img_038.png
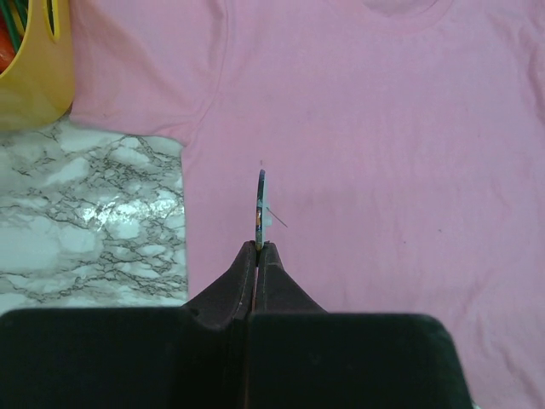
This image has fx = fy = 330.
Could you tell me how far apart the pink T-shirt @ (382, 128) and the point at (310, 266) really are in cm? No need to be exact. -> The estimated distance from the point at (310, 266) to the pink T-shirt @ (382, 128) is 17 cm.
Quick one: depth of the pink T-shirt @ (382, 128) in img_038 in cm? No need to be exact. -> The camera is separated from the pink T-shirt @ (382, 128) in img_038 by 37 cm.
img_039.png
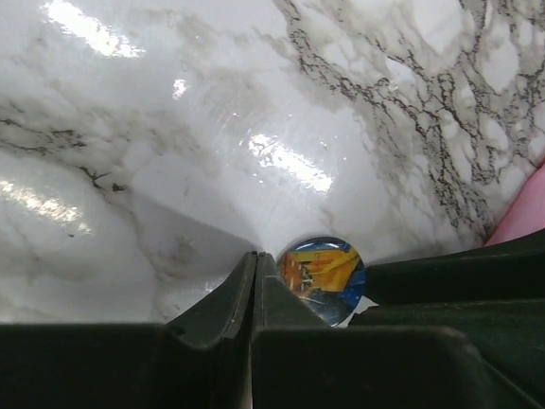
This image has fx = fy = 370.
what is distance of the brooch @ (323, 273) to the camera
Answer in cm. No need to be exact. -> The photo places the brooch @ (323, 273) at a depth of 16 cm.
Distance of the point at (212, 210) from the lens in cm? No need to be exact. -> The point at (212, 210) sits 14 cm from the camera.
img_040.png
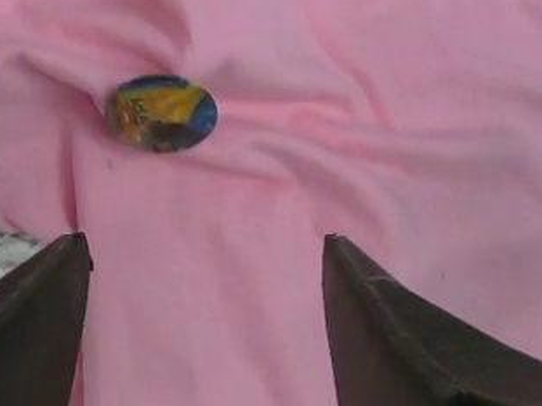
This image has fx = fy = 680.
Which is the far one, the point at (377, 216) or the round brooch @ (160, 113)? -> Between the point at (377, 216) and the round brooch @ (160, 113), the object deeper in the scene is the point at (377, 216).
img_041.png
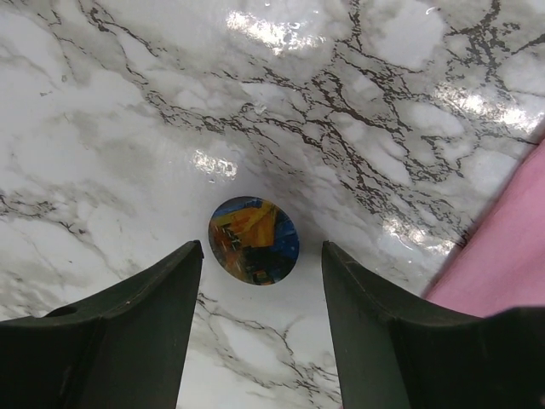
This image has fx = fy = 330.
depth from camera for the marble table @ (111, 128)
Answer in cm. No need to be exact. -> The marble table @ (111, 128) is at a depth of 15 cm.
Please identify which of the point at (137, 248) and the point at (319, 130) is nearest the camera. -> In this photo, of the point at (137, 248) and the point at (319, 130), the one closer to the camera is the point at (319, 130).
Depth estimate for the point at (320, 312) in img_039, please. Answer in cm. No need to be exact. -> Relative to the camera, the point at (320, 312) in img_039 sits at a depth of 16 cm.
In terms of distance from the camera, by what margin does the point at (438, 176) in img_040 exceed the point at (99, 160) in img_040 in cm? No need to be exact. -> The range offset of the point at (438, 176) in img_040 beyond the point at (99, 160) in img_040 is 11 cm.
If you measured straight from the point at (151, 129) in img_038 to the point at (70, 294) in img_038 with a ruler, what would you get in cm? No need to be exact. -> The actual distance between the point at (151, 129) in img_038 and the point at (70, 294) in img_038 is close to 17 cm.
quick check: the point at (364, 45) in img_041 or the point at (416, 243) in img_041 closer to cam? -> Comparing the point at (364, 45) in img_041 with the point at (416, 243) in img_041, the nearer to the camera is the point at (364, 45) in img_041.
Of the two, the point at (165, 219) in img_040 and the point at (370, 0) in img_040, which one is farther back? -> Looking at the point at (165, 219) in img_040 and the point at (370, 0) in img_040, the one further back is the point at (370, 0) in img_040.
